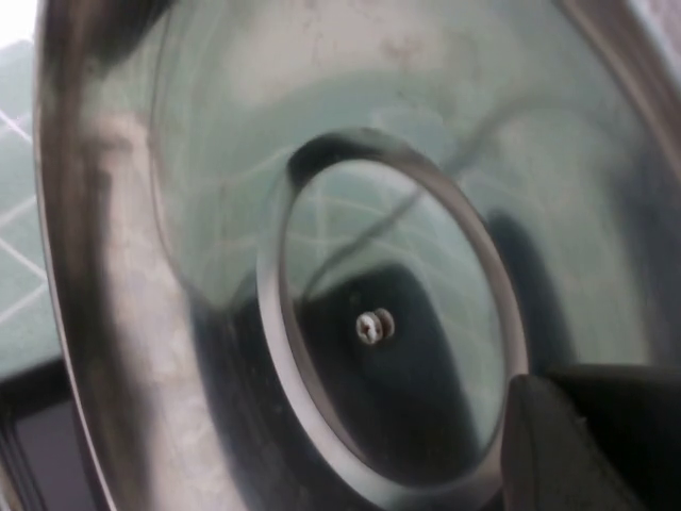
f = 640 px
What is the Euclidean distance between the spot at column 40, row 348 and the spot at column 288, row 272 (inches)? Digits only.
5.2

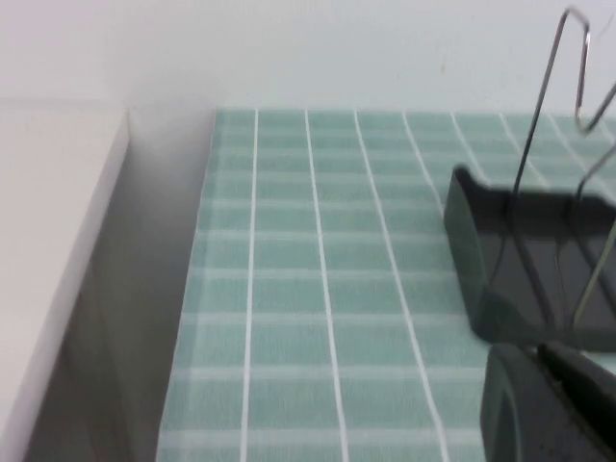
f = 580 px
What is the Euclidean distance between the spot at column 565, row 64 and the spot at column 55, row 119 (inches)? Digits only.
18.2

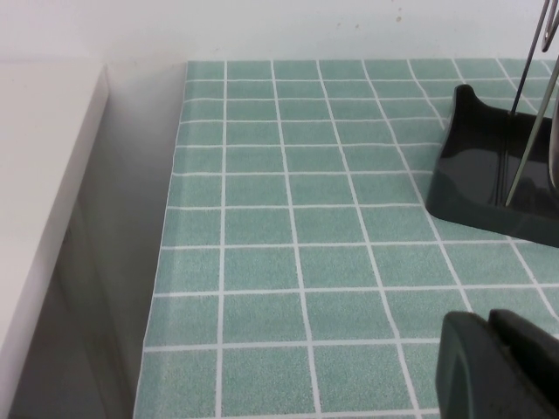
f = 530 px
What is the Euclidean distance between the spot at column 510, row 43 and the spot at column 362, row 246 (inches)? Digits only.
13.6

